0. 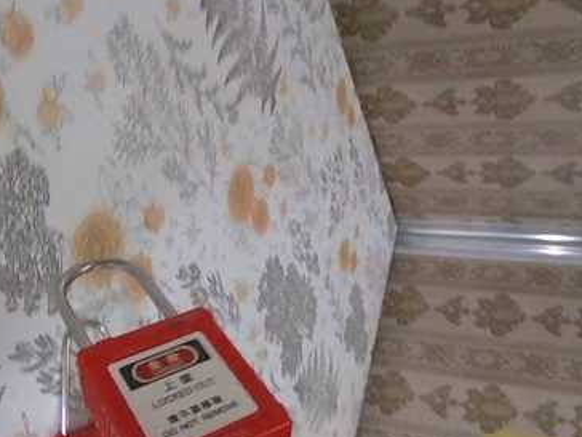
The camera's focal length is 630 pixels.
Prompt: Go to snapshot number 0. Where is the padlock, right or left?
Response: Left

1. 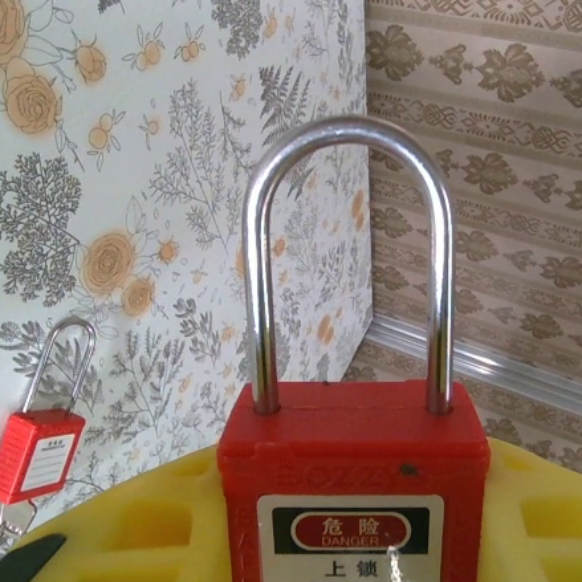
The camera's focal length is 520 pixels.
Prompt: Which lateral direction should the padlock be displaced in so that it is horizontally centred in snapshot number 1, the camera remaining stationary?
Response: Right

